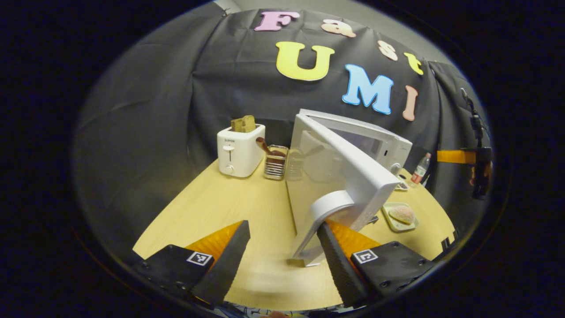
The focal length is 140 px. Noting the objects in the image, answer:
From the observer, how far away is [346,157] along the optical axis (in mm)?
135

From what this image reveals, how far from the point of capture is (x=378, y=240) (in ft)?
0.899

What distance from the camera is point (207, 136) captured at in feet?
2.489

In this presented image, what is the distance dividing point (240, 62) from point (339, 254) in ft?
3.054

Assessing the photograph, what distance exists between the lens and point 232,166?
1.532ft

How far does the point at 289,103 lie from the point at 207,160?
65.1 cm

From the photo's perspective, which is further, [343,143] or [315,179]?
[315,179]

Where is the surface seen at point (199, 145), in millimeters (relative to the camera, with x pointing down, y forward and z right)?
(-126, 777, -527)

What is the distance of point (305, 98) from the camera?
0.716 meters

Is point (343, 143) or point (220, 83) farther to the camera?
point (220, 83)

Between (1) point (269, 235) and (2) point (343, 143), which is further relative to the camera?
(1) point (269, 235)

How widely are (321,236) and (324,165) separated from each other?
10.5 cm

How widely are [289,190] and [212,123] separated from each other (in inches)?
25.11

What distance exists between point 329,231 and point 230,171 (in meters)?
0.428

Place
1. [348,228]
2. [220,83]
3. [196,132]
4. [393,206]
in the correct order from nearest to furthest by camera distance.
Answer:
[348,228] → [393,206] → [220,83] → [196,132]

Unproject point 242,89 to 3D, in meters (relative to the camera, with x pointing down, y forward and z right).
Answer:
(-0.458, 0.667, -0.221)

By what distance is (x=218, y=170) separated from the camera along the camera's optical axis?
1.709 ft

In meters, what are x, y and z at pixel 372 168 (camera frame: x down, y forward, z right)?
(0.006, 0.109, 0.081)

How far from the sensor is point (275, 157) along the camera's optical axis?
0.495 m

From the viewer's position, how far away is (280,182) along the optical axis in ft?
1.682

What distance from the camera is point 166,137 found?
53.2 cm

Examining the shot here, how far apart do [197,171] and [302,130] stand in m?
0.858

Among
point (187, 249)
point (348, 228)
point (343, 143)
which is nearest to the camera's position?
point (187, 249)
